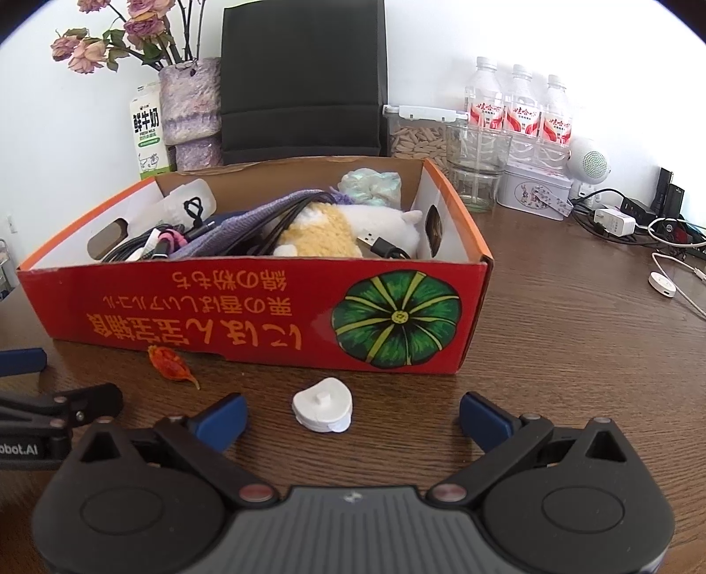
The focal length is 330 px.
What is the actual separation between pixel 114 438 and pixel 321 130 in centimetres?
46.7

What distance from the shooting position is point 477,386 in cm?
17.0

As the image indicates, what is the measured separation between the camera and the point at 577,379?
0.168 metres

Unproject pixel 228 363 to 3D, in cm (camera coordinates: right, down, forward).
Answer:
(-7.5, 2.6, 18.3)

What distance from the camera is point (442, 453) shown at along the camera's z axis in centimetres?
13.9

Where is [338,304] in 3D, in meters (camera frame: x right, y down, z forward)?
(-0.007, -0.006, 0.147)

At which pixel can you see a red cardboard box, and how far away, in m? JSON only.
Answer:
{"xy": [247, 304], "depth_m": 0.151}

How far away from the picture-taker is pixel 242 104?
1.344 ft

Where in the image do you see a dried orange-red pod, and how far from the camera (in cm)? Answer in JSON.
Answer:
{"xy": [170, 362], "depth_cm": 16.6}

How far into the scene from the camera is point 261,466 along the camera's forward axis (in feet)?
0.439

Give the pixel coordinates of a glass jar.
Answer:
[478,168]

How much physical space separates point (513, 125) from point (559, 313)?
0.362 meters

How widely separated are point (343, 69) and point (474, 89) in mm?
201

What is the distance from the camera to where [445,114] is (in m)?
0.368

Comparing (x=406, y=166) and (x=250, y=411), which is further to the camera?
(x=406, y=166)

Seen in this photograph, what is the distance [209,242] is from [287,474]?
0.134m

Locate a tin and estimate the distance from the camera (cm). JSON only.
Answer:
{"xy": [535, 191], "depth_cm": 38.6}

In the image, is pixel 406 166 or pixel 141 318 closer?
pixel 141 318

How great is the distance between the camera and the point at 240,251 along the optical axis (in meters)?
0.200

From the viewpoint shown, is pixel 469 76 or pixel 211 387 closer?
pixel 211 387

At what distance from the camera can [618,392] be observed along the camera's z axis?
0.156m
